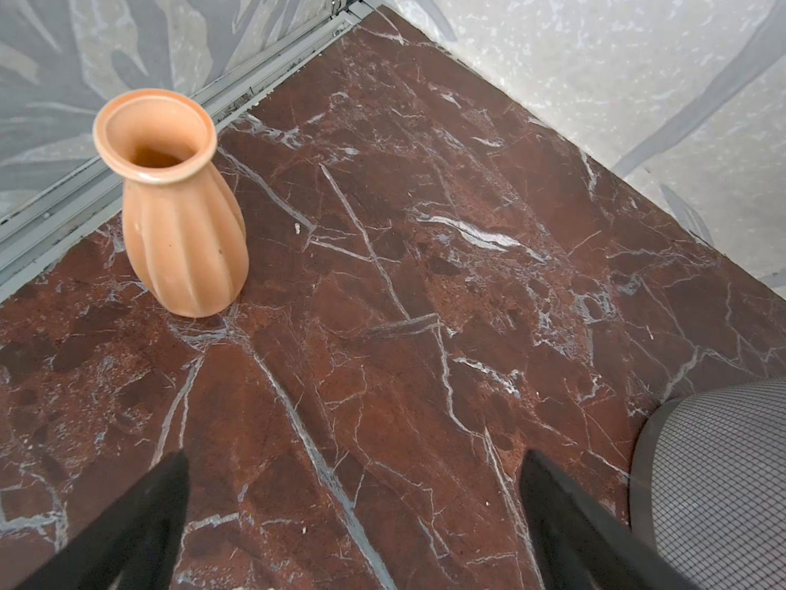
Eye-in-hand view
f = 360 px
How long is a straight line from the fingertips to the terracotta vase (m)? 0.132 m.
